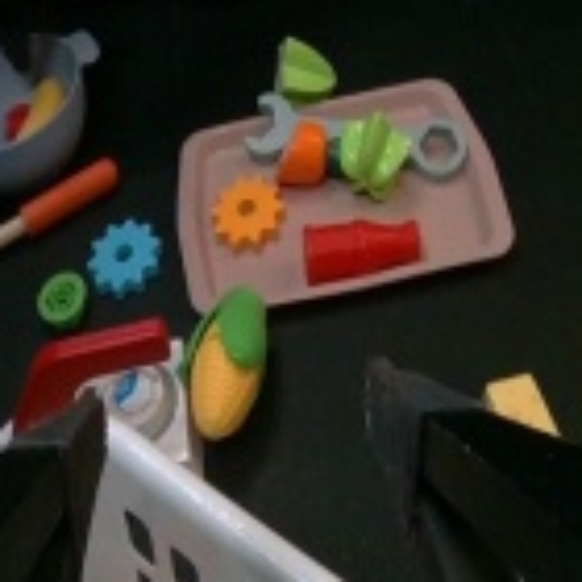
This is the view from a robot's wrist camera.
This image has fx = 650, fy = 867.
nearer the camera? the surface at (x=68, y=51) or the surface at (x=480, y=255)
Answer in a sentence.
It looks like the surface at (x=480, y=255) is nearer.
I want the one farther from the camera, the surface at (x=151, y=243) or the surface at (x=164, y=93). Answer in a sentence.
The more distant is the surface at (x=164, y=93).
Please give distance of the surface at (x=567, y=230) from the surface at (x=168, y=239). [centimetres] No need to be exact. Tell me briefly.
Just about 29cm.
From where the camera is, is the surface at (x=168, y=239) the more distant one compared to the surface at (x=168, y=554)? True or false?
true
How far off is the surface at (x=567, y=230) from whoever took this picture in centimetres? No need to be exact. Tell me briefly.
48cm from the camera.
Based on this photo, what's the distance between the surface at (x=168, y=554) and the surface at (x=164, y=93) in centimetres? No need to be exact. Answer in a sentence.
It's about 39cm.
